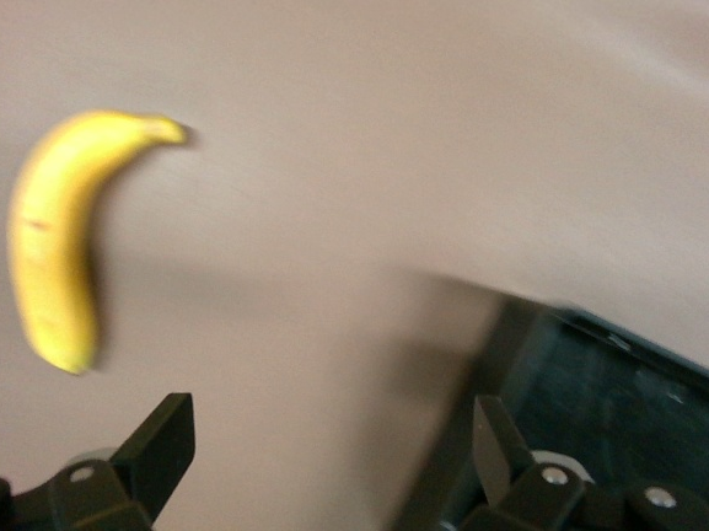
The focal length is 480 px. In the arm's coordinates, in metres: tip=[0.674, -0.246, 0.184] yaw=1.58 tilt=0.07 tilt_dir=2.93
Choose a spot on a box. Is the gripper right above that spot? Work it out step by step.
Box: at (630, 420)
Where the gripper would land: (346, 320)
Gap right in the picture ≈ 0.211 m
Gap up in the picture ≈ -0.079 m
Picture right, in the arm's axes = (cos(yaw), sin(yaw)) = (cos(1.58), sin(1.58)) = (-0.009, 1.000)
Picture up, in the arm's axes = (-sin(yaw), cos(yaw)) = (-1.000, -0.009)
Move = gap right × picture right + gap up × picture up = 0.211 × (-0.009, 1.000) + (-0.079) × (-1.000, -0.009) = (0.077, 0.212) m
New position = tip + move = (0.674, -0.246) + (0.077, 0.212) = (0.751, -0.034) m
Length of the move = √(0.077² + 0.212²) = 0.226 m
Lined up (within 0.02 m)? 0.226 ≥ 0.02, so no
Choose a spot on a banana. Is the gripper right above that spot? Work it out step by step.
Banana: at (59, 230)
Where the gripper would land: (346, 320)
Gap right in the picture ≈ -0.192 m
Gap up in the picture ≈ 0.070 m
Picture right, in the arm's axes = (cos(yaw), sin(yaw)) = (cos(1.58), sin(1.58)) = (-0.009, 1.000)
Picture up, in the arm's axes = (-sin(yaw), cos(yaw)) = (-1.000, -0.009)
Move = gap right × picture right + gap up × picture up = -0.192 × (-0.009, 1.000) + 0.070 × (-1.000, -0.009) = (-0.068, -0.193) m
New position = tip + move = (0.674, -0.246) + (-0.068, -0.193) = (0.606, -0.439) m
Length of the move = √((-0.068)² + (-0.193)²) = 0.205 m
Lined up (within 0.02 m)? 0.205 ≥ 0.02, so no
